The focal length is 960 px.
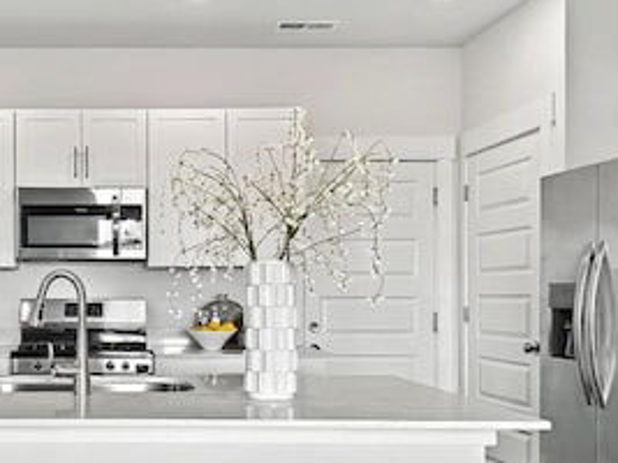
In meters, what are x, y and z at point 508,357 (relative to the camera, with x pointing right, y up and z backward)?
(1.04, -0.68, -5.28)

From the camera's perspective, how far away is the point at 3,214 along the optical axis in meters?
5.11

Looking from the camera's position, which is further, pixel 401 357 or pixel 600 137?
pixel 401 357

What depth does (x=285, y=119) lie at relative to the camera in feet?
17.7

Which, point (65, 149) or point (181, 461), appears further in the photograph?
point (65, 149)

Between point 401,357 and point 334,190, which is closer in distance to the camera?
point 334,190

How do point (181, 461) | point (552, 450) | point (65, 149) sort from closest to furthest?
1. point (181, 461)
2. point (552, 450)
3. point (65, 149)

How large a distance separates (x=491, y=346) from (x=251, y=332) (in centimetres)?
293

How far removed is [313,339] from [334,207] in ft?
9.85

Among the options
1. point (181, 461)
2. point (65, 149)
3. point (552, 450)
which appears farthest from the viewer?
point (65, 149)

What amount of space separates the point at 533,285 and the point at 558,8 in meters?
1.33

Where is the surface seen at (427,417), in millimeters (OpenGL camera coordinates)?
(294, -475, -2487)

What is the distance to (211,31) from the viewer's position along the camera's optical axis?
5310mm

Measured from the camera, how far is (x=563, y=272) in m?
4.25

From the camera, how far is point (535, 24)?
5027mm

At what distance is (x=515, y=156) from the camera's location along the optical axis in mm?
5240

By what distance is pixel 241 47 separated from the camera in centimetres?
568

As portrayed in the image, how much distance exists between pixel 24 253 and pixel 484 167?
2.60 m

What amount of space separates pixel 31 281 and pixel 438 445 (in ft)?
11.1

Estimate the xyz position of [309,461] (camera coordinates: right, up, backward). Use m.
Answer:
(0.00, -0.62, -2.58)

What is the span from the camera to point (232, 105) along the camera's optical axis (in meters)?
5.68

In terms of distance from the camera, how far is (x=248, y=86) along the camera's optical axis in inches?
225

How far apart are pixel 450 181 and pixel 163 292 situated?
1823 millimetres
